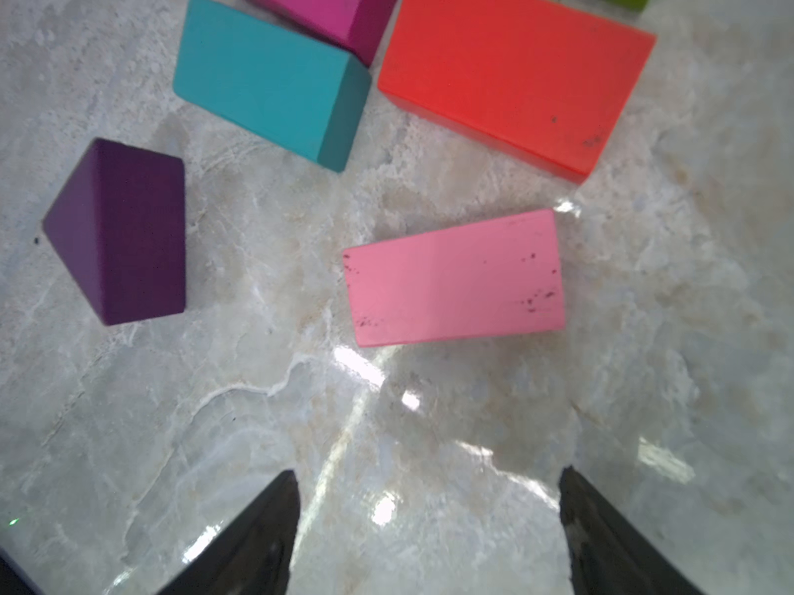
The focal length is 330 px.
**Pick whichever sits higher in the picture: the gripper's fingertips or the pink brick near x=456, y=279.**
In the picture, the pink brick near x=456, y=279 appears higher than the gripper's fingertips.

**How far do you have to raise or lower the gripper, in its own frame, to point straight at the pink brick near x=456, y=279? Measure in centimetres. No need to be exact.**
Shift 5 centimetres up.

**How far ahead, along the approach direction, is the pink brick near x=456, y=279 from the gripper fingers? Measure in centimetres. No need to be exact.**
Around 2 centimetres to go.

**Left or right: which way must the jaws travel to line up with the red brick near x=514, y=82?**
It's right for the red brick near x=514, y=82.

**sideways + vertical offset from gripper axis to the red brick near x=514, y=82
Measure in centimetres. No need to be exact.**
It's 2 centimetres right and 10 centimetres up in the gripper's frame.

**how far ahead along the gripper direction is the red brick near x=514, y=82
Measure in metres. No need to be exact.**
0.03 metres more.

